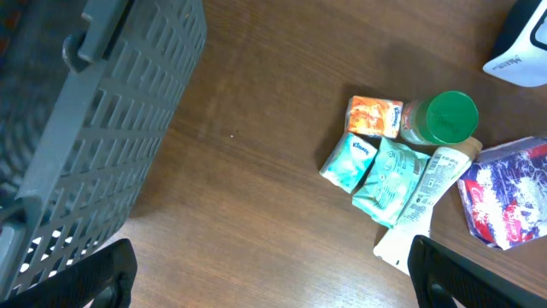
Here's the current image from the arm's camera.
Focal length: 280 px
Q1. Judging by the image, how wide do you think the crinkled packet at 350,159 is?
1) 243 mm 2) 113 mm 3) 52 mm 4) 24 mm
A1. 3

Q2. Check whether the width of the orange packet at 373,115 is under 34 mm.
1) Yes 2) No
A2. 2

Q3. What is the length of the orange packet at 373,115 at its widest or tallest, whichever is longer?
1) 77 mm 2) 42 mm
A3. 1

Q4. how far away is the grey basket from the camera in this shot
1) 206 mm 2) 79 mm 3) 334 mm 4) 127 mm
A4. 1

